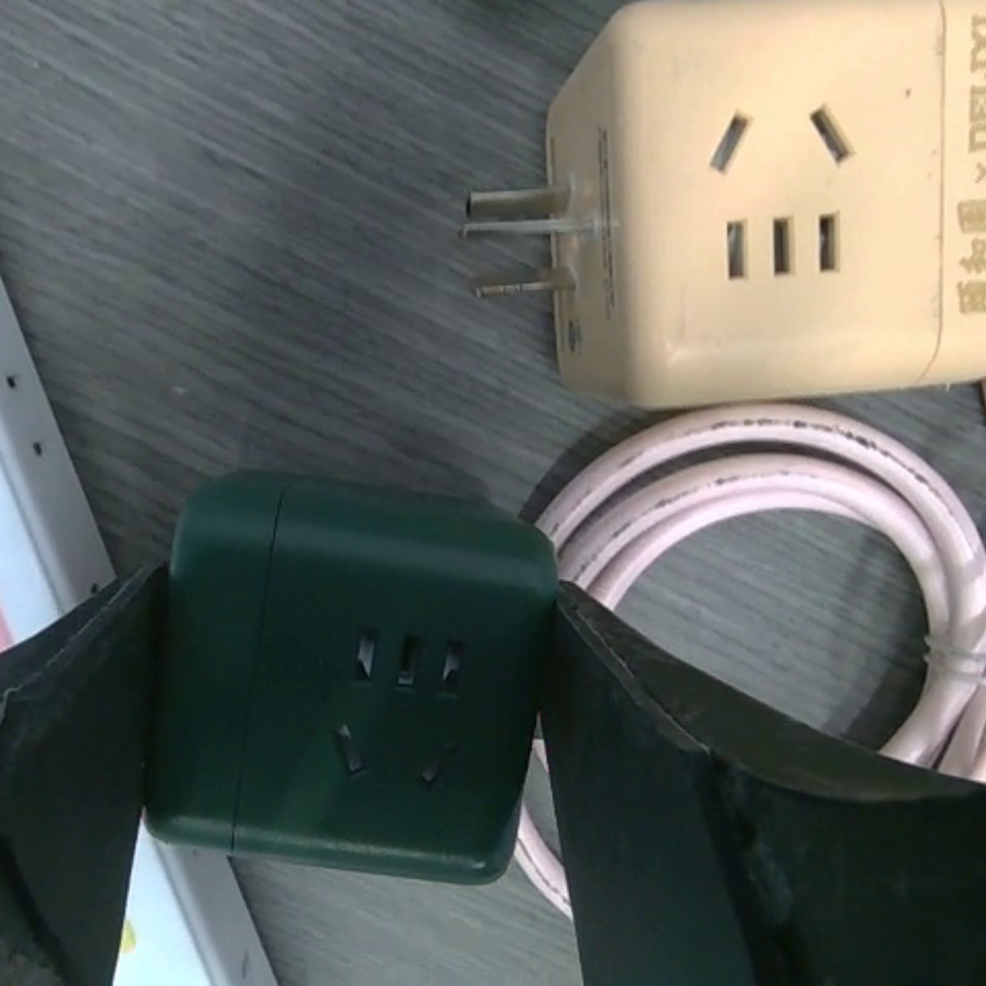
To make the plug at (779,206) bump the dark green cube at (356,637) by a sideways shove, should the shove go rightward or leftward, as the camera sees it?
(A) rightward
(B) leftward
(B)

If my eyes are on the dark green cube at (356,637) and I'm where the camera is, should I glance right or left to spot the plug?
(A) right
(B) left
(A)

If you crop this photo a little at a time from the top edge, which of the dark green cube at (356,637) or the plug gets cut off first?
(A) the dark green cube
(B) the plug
(B)

